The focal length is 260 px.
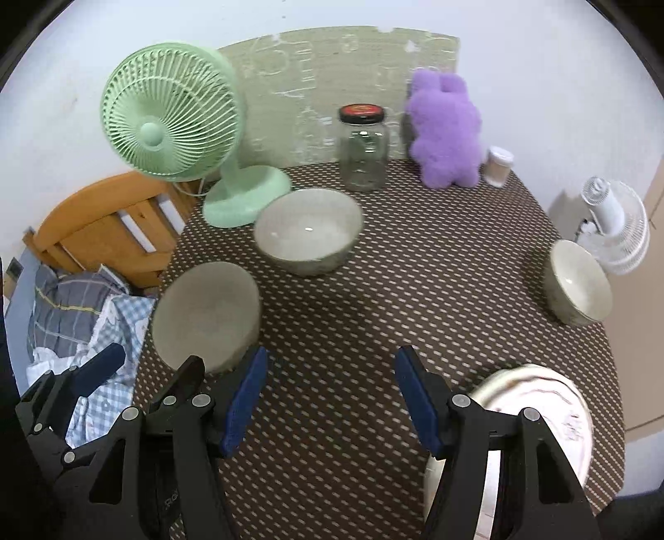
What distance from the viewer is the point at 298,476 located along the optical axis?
0.193 metres

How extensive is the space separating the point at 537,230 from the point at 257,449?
526mm

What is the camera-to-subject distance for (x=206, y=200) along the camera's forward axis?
424 millimetres

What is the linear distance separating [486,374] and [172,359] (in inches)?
12.57

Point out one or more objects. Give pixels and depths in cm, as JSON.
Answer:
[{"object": "table", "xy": [373, 316], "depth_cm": 28.3}, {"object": "plate", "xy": [535, 399], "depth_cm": 16.4}]

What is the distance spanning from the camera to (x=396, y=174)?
43.5cm

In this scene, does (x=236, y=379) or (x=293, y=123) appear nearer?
(x=236, y=379)

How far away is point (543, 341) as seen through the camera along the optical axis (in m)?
0.233

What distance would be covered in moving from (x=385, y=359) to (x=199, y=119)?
0.327 metres

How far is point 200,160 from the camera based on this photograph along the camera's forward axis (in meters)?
0.265

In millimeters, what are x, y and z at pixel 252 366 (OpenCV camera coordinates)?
(-32, 34, 99)

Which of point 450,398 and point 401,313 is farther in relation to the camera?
point 401,313

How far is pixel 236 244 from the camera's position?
0.371 m

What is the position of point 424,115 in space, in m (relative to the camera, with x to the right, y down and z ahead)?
(0.154, -0.273, 0.330)

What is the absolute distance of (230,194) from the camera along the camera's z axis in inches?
16.10

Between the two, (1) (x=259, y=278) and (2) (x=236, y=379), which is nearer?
(2) (x=236, y=379)

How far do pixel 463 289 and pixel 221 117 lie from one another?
1.153ft

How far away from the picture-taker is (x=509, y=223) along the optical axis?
1.138 ft
